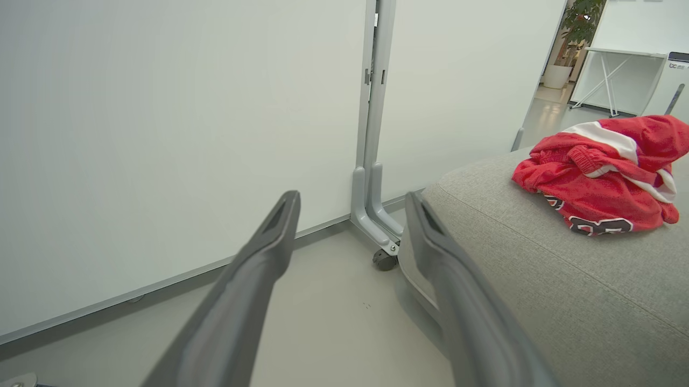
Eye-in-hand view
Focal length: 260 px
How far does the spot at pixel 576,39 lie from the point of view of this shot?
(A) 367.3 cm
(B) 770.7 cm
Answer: (A) 367.3 cm
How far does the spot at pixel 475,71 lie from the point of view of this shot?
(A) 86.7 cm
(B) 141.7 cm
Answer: (A) 86.7 cm
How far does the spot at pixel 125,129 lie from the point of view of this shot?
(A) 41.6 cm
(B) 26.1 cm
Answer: (A) 41.6 cm
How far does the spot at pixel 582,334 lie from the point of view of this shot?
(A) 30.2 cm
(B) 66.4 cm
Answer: (A) 30.2 cm
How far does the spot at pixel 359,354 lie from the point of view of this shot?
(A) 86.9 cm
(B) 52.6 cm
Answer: (B) 52.6 cm
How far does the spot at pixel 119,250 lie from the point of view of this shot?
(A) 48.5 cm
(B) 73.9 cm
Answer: (A) 48.5 cm
